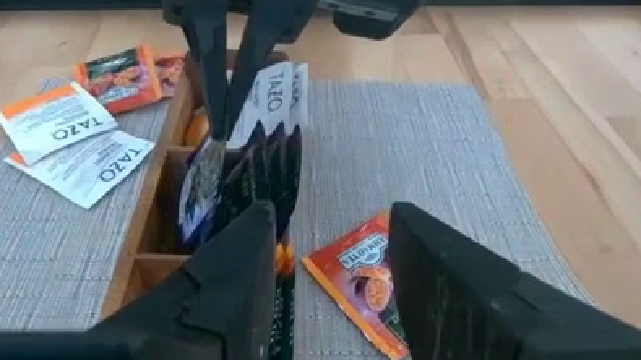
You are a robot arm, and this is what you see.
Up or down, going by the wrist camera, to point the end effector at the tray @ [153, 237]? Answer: Down.
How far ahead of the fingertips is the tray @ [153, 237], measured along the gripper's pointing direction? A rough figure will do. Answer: ~147 mm.
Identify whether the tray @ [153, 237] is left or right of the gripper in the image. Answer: Left.
